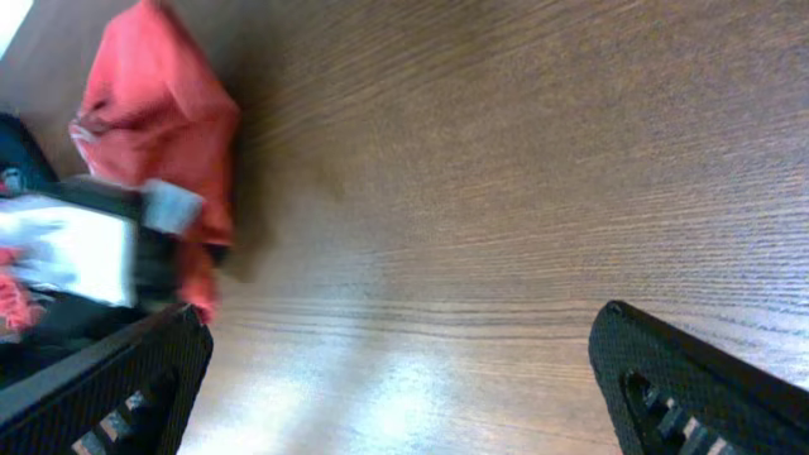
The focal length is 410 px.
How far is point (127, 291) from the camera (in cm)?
25.4
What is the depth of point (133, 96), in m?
0.306
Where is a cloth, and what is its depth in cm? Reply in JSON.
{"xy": [153, 127], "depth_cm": 31.5}
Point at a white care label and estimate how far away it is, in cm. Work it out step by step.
Position in the image: (172, 202)
Opposite edges: (161, 230), (176, 186)
Size in pixels = sqrt((176 - 161)^2 + (230 - 186)^2) = 46 px
True size ≈ 3.3 cm
Depth = focal length * true size / size in pixels = 410 * 3.3 / 46 = 29.4 cm
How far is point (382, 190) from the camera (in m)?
0.288
